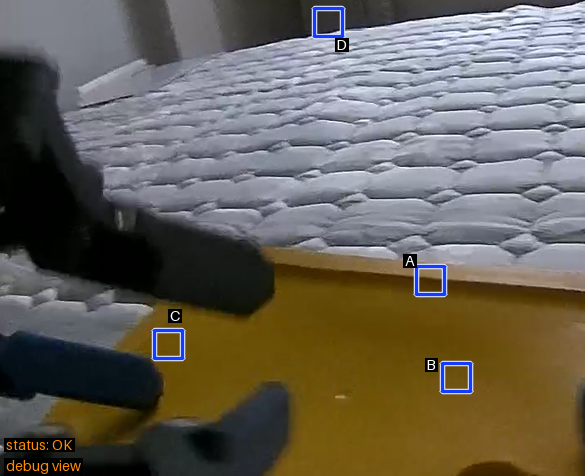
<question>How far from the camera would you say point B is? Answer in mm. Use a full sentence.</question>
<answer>The depth of point B is 180 millimeters.</answer>
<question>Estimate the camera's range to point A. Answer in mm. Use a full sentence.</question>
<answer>The picture puts point A at a depth of 220 millimeters.</answer>
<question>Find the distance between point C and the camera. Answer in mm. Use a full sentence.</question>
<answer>The distance between the lens and point C is 229 millimeters.</answer>
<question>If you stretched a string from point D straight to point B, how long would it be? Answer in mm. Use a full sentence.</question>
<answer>The 3D distance between point D and point B comes to 2143 millimeters.</answer>
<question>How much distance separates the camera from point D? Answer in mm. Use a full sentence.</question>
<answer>From the look of it, point D is 2155 millimeters from the camera.</answer>
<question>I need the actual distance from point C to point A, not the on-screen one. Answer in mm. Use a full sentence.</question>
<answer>The distance of point C from point A is about 102 millimeters.</answer>
